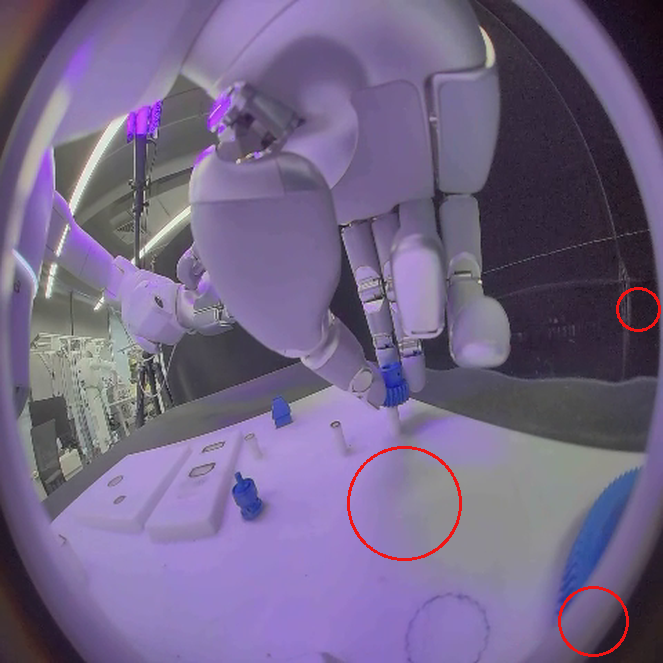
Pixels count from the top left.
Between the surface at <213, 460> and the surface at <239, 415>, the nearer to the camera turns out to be the surface at <213, 460>.
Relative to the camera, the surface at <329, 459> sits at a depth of 5 inches.
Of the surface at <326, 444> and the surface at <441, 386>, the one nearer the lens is the surface at <326, 444>.
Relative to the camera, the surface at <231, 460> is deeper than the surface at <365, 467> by 1 inch.
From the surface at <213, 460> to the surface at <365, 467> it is 5 inches.
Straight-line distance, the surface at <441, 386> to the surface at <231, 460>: 8 inches.
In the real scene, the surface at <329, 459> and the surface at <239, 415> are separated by 8 inches, point to point.
